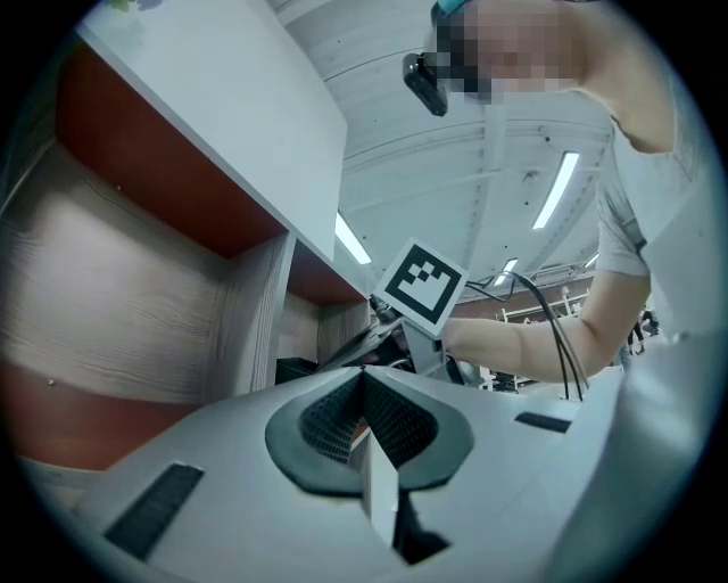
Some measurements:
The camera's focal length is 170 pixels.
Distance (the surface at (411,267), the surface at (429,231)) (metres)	2.73
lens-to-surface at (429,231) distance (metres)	2.51
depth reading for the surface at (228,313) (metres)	0.17
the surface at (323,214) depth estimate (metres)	0.57
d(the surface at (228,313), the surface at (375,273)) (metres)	3.65
